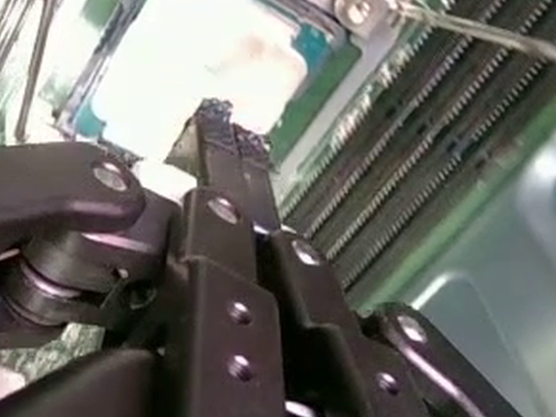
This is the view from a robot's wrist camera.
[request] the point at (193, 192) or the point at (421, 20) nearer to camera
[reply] The point at (193, 192), I think.
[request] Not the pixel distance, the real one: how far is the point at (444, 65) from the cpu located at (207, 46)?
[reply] About 61 millimetres.
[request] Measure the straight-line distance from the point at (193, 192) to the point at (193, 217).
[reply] 8 millimetres
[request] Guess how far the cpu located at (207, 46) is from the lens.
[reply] 181 millimetres or so.
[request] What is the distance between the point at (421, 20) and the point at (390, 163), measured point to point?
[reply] Around 48 millimetres, point to point.
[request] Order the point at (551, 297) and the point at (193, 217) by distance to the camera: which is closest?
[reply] The closer one is the point at (193, 217).
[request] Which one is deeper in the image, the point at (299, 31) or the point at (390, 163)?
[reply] The point at (390, 163) is the more distant one.
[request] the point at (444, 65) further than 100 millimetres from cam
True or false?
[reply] true
